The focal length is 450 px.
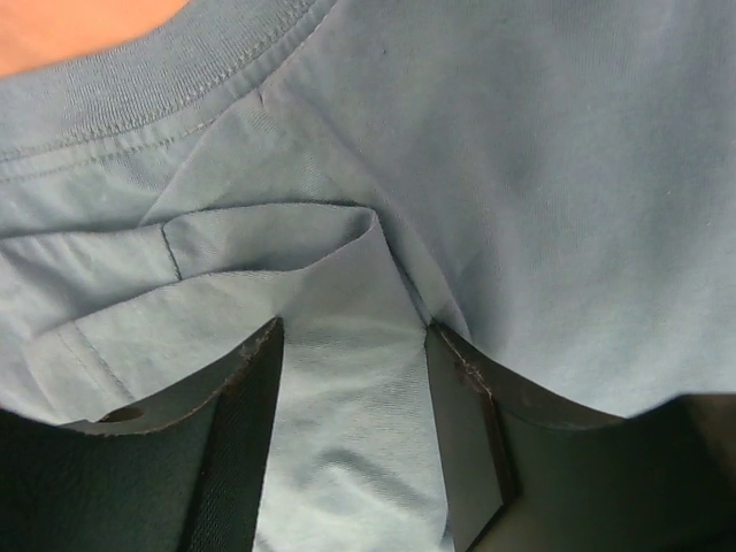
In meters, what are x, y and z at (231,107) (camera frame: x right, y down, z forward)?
(-0.039, -0.048, 0.126)

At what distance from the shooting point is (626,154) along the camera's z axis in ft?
0.398

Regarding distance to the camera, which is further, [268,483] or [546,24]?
[268,483]

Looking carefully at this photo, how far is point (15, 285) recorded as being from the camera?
156mm

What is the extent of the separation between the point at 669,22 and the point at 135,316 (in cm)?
17.7

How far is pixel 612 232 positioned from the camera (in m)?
0.132

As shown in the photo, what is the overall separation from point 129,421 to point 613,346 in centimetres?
14.2

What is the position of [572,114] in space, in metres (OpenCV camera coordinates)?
(0.054, -0.043, 0.118)

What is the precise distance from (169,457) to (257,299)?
8.6 centimetres

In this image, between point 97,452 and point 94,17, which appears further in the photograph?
point 94,17

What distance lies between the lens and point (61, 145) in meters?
0.137

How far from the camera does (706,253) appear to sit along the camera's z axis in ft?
0.420

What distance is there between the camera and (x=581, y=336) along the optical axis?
14.9 centimetres

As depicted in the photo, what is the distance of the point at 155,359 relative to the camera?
0.533ft

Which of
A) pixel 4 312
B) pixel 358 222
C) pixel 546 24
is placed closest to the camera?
pixel 546 24

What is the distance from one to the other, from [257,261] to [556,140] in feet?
0.312

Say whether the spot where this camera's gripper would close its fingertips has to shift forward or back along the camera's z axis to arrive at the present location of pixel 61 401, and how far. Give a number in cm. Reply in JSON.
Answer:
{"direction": "forward", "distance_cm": 2.8}

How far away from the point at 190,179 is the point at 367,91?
0.060 metres

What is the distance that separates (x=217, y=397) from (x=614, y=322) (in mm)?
124

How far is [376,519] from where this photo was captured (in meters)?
0.184

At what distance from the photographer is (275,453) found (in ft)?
0.561

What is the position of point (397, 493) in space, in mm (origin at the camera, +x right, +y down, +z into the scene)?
(11, 86, 179)

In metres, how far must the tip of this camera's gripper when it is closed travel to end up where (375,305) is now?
0.013

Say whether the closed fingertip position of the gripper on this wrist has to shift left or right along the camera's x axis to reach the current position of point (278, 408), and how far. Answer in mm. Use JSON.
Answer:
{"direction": "left", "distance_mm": 29}

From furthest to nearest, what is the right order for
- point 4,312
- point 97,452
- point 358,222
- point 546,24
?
point 4,312
point 358,222
point 546,24
point 97,452

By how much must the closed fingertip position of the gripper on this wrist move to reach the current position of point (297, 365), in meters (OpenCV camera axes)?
(-0.021, 0.011, 0.006)

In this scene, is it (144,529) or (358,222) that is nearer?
(144,529)
